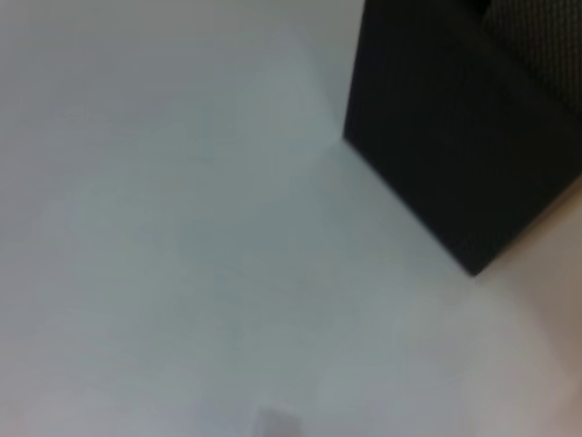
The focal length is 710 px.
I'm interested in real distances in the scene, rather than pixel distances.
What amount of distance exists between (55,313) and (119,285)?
0.02 metres

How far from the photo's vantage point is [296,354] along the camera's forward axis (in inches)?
9.50

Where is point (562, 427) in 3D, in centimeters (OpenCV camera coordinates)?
(9.0, 6.9, 23.5)

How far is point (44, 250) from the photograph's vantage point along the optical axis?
0.25m

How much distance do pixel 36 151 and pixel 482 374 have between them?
17.8 centimetres

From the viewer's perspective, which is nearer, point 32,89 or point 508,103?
point 508,103

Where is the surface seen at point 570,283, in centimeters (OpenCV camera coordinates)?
(9.8, 2.3, 24.9)

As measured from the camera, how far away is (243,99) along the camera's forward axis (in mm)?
271

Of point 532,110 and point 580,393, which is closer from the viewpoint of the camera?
point 532,110

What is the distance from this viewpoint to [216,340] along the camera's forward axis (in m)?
0.24

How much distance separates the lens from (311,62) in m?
0.28

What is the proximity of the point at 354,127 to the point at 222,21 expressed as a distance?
0.07m

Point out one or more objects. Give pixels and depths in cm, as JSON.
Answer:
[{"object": "pen holder", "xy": [499, 104], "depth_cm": 16.6}]

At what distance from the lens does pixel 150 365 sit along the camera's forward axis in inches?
9.47

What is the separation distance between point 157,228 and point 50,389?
65 millimetres

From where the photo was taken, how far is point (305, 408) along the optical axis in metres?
0.24

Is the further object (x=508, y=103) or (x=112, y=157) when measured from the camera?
(x=112, y=157)

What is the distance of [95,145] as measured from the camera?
10.43 inches
